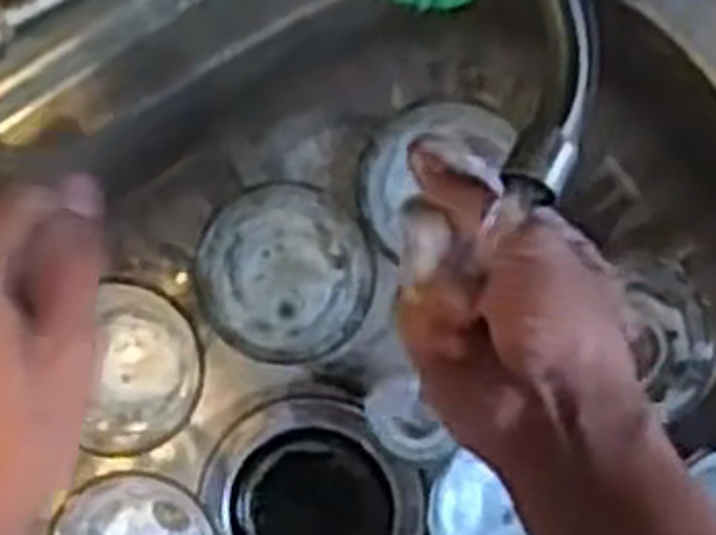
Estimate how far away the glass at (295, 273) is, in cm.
67.1
